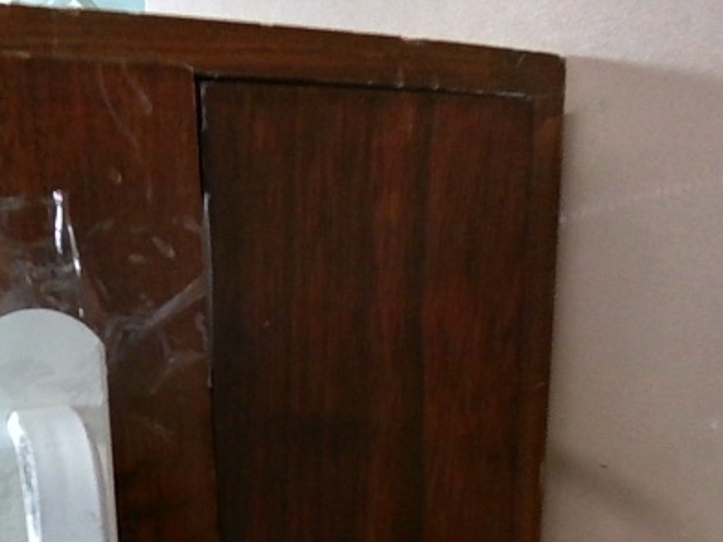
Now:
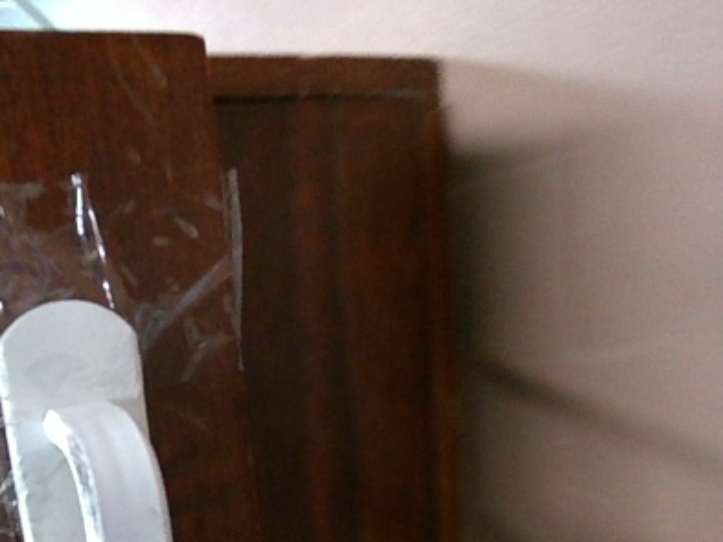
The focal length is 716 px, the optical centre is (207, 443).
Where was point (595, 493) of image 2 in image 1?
out of view
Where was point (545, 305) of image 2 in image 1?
[680, 363]
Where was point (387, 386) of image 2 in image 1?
[466, 444]
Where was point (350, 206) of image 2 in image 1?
[443, 225]
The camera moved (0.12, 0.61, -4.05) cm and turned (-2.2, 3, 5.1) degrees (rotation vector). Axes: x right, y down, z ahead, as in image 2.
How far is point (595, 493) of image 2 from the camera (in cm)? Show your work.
Same point in image 1: out of view, so can't triangulate
Depth by eye ≈ 22.8 cm
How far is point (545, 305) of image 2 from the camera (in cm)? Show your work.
Same point in image 1: (680, 363)
Lens distortion: small
With the camera's turn undone = (680, 363) rotated by (2.2, -3, -5.1) degrees = (621, 299)
Parallax in x = 621 − 545 = 76 px
Pixels from centre = 621 − 207 = 414 px
Depth = (focal length × move right − pixels from centre × move ahead) / parallax = (716 × 0.12 − 414 × (-4.05)) / 76 = (85.92 − (-1676.7)) / 76 = 1762.62 / 76 = 23.2 cm
